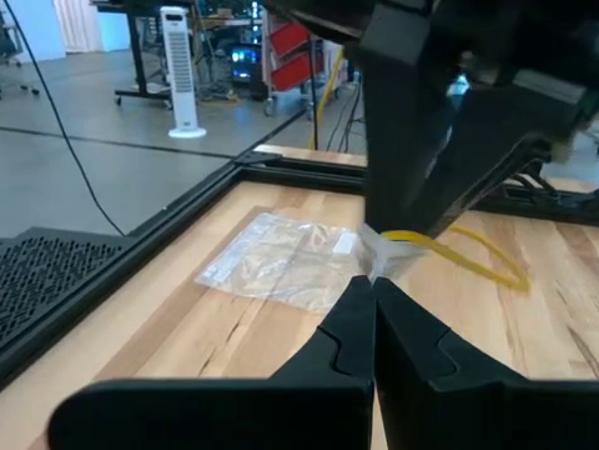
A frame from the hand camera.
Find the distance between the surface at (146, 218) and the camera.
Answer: 2.08 m
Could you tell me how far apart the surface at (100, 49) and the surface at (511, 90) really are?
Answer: 5.90 m
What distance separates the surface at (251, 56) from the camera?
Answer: 4.00 m
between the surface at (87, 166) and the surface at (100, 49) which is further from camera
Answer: the surface at (100, 49)
